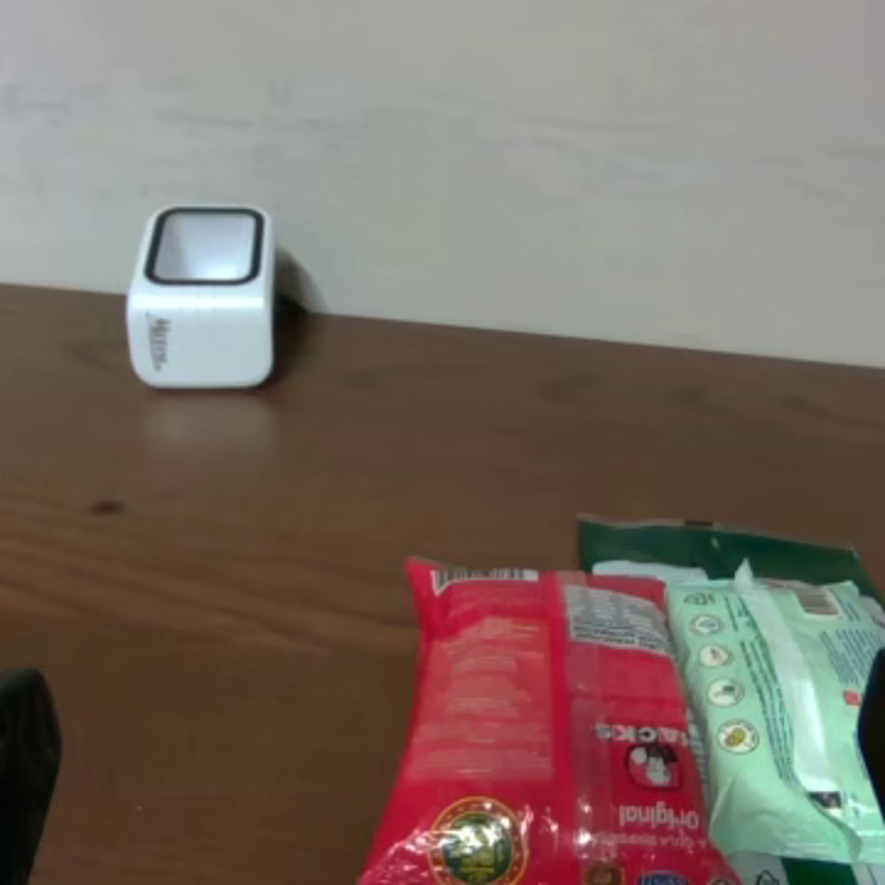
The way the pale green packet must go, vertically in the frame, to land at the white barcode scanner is up.
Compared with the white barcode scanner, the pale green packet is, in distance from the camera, closer.
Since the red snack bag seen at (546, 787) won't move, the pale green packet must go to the left in the image to meet it.
